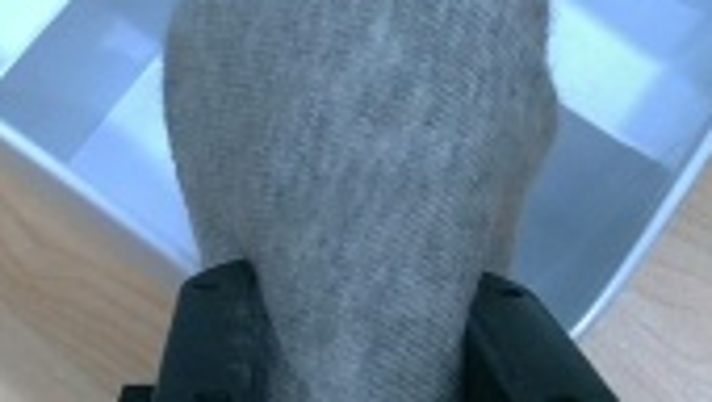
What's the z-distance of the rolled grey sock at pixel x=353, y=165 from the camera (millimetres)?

Roughly 88 millimetres.

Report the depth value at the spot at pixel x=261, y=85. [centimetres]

Roughly 9.2 centimetres.

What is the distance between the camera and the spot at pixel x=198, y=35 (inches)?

Roughly 3.9 inches.

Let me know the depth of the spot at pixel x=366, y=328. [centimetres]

Roughly 8.6 centimetres.

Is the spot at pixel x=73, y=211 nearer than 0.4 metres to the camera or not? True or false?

True.

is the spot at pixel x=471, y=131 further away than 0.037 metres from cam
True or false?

True.

